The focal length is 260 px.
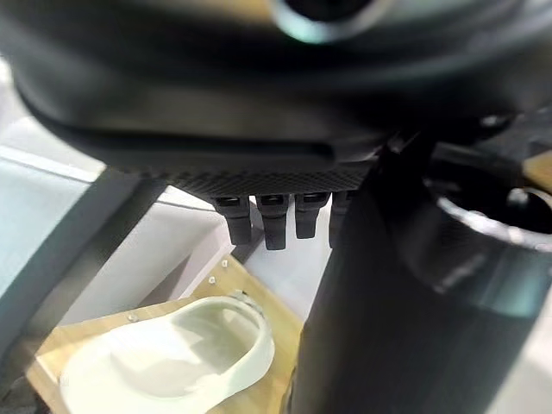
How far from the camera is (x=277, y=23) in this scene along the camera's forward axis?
0.037 meters

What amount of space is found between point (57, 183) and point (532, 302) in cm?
57.4

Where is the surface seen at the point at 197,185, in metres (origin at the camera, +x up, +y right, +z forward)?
(0.010, -0.028, 0.082)

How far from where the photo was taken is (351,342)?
64 mm

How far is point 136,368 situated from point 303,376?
0.181 metres

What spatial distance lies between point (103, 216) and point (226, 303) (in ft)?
0.557

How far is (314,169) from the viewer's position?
0.216 ft

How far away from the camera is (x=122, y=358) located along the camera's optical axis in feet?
0.662

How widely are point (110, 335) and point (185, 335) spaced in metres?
0.063

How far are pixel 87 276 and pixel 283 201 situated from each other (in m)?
0.124

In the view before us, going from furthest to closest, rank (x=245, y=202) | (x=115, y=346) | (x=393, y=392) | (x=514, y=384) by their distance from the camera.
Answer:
(x=514, y=384) > (x=115, y=346) > (x=245, y=202) > (x=393, y=392)

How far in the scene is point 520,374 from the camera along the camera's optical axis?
0.356 m

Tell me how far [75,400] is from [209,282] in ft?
0.744

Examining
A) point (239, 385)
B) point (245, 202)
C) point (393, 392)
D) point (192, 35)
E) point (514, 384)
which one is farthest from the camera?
point (514, 384)

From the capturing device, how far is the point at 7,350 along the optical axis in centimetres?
13.5

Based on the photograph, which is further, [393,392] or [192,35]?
[393,392]

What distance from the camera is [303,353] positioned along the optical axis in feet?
0.276

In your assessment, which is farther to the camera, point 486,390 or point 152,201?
point 152,201

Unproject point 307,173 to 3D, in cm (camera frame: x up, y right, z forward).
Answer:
(1.3, 0.5, 7.4)

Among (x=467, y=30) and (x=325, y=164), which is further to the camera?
(x=325, y=164)

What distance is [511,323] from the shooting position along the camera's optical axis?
0.048 metres

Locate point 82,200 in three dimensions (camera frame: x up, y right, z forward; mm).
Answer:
(10, -114, 144)

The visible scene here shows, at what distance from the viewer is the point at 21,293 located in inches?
5.31
